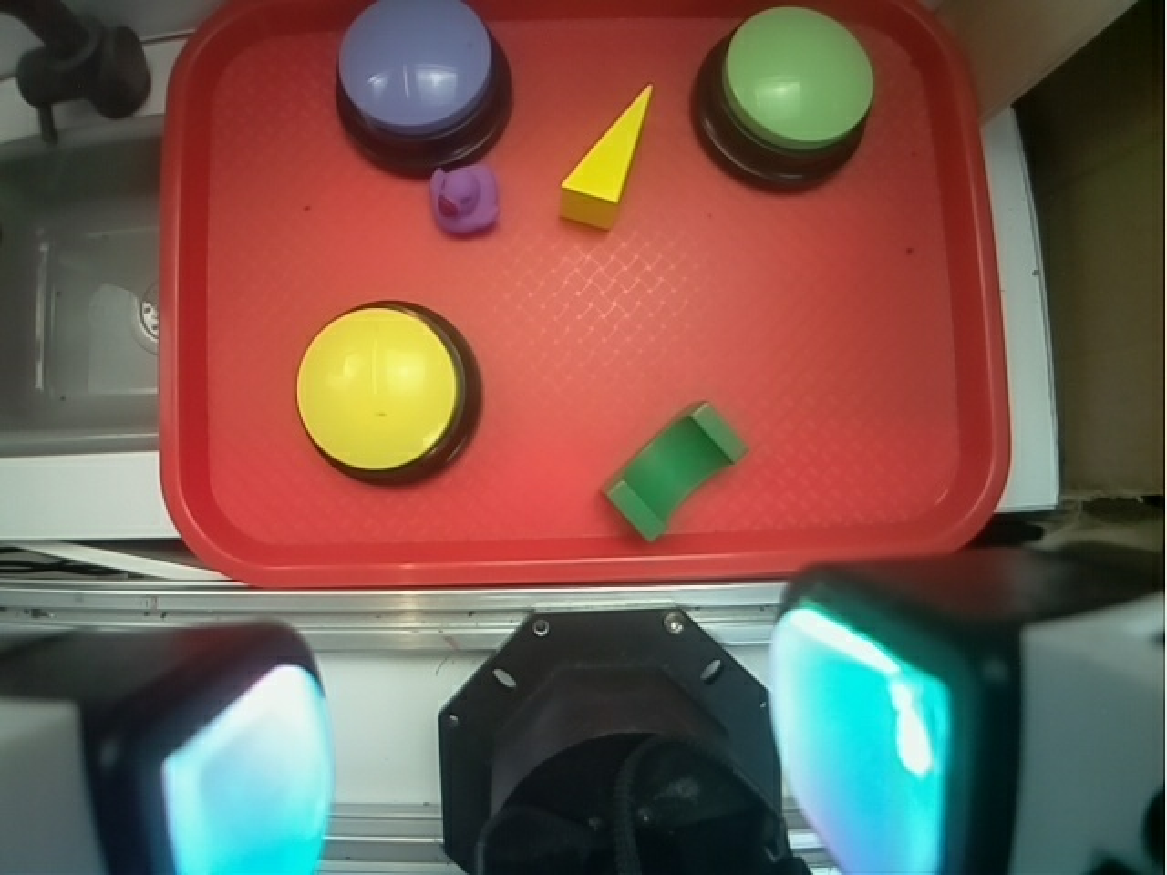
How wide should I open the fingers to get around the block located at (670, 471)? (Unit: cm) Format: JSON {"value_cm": 3.1}
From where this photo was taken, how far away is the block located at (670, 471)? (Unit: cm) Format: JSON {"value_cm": 27.9}
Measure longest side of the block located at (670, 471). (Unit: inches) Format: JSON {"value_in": 2.4}
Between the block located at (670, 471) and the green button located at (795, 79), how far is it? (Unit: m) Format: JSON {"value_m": 0.191}
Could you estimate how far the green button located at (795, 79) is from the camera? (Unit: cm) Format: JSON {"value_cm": 26.8}
